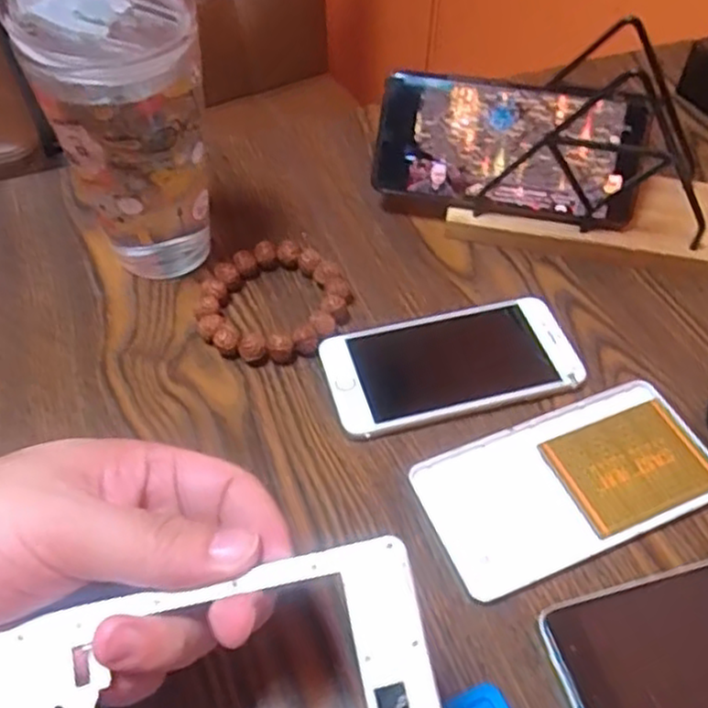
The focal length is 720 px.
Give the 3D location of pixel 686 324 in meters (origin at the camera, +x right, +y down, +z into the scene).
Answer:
(0.197, -0.017, 0.425)

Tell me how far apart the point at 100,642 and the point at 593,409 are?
0.264 meters

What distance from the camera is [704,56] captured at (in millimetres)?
549

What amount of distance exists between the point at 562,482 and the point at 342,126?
308 mm

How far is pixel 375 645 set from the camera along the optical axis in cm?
21.7

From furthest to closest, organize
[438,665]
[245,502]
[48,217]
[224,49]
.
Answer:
1. [224,49]
2. [48,217]
3. [438,665]
4. [245,502]

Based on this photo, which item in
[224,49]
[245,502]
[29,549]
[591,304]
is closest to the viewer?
[29,549]

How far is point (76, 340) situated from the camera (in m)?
0.406

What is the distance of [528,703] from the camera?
0.290m

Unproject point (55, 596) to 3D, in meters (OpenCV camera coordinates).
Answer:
(-0.090, 0.073, 0.218)

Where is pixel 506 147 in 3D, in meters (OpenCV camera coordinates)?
(0.095, -0.129, 0.448)

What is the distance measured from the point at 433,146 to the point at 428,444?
0.200 metres

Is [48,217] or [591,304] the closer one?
[591,304]

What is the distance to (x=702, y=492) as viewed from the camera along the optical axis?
346 mm

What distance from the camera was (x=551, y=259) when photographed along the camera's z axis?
1.488 ft

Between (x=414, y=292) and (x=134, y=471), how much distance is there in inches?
9.00

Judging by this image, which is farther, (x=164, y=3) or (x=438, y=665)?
(x=164, y=3)

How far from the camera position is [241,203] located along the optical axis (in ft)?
1.568

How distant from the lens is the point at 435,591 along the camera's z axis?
0.318m

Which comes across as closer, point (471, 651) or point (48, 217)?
point (471, 651)

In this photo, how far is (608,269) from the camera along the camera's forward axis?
0.447 meters

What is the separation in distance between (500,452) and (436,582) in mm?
74

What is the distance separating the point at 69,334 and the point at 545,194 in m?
0.296
